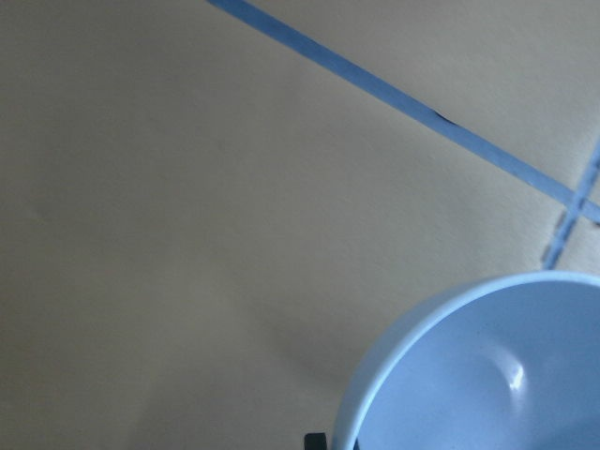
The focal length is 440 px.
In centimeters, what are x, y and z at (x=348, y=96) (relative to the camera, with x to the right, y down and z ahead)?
(2.6, -7.1, 23.6)

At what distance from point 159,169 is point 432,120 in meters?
0.151

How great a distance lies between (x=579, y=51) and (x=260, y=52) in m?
0.192

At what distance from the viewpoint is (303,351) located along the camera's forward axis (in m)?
0.236

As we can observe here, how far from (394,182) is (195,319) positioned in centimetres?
13.0

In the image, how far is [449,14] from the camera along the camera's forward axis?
0.803 feet

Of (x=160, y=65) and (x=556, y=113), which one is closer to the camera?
(x=160, y=65)

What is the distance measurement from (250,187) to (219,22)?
86 millimetres

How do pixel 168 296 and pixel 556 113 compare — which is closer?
pixel 168 296

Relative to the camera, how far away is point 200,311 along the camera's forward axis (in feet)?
0.741

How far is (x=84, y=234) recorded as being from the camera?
21.6 cm

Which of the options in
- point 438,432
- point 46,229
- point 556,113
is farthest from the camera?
point 556,113

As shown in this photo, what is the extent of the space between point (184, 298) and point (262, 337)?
0.149 ft

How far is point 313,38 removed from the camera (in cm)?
23.2

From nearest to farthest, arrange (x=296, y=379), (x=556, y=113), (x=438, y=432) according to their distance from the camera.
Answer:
(x=438, y=432) → (x=296, y=379) → (x=556, y=113)

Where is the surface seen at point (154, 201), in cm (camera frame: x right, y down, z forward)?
(-7.4, -1.3, 22.1)

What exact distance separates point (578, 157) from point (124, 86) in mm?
261

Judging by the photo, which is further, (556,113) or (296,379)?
(556,113)

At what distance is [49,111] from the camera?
0.211 metres

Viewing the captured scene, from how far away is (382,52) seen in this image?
0.238m

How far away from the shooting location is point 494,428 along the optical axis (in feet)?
0.644

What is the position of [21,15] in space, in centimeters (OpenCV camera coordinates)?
(-13.4, -10.2, 20.8)

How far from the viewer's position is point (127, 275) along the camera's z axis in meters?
0.220
